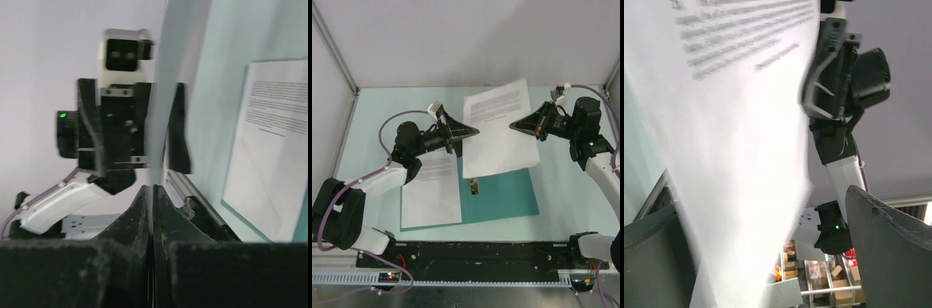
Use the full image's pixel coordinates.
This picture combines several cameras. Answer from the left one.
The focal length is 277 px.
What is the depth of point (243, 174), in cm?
55.5
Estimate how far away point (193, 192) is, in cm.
76.0
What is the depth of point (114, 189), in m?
0.459
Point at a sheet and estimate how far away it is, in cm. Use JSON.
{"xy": [278, 134], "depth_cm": 47.0}
